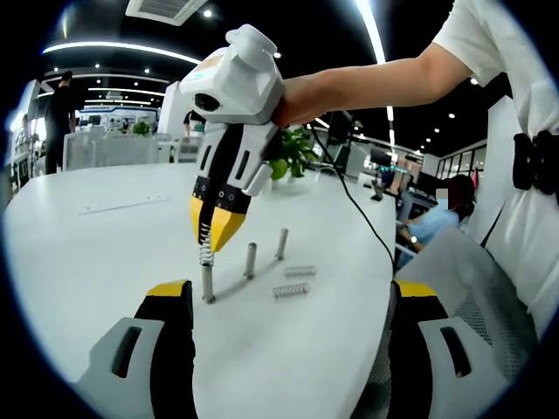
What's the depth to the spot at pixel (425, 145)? 191.1 inches
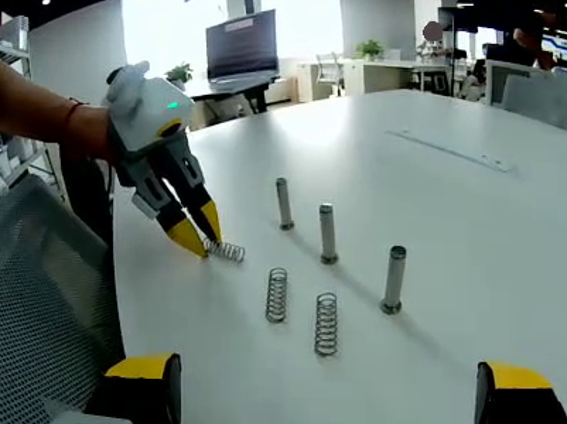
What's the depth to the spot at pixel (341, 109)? 33.8 inches
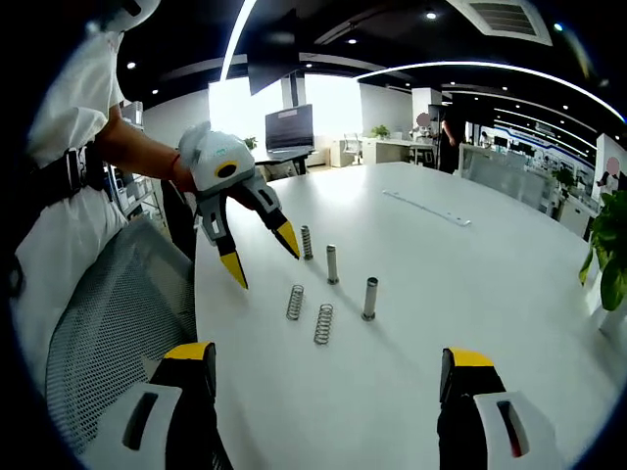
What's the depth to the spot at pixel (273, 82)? 30.1 inches
